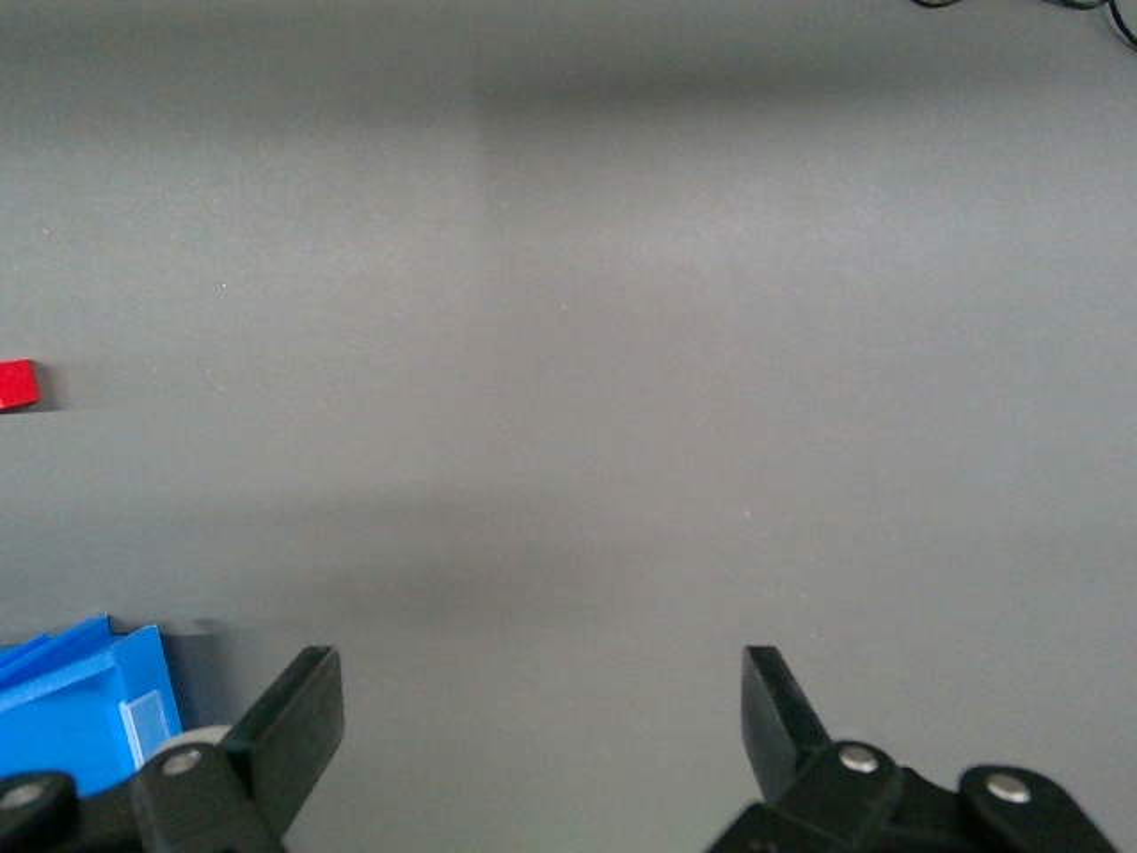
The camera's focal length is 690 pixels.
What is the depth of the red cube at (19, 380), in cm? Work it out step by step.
True size ≈ 3.6 cm
Opposite edges: (19, 361), (19, 406)
Size in pixels = 406 − 361 = 45 px
Depth = focal length × true size / size in pixels = 690 × 3.6 / 45 = 55.2 cm
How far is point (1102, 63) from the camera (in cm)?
49.9
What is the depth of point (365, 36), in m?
0.512
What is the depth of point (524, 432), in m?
0.560
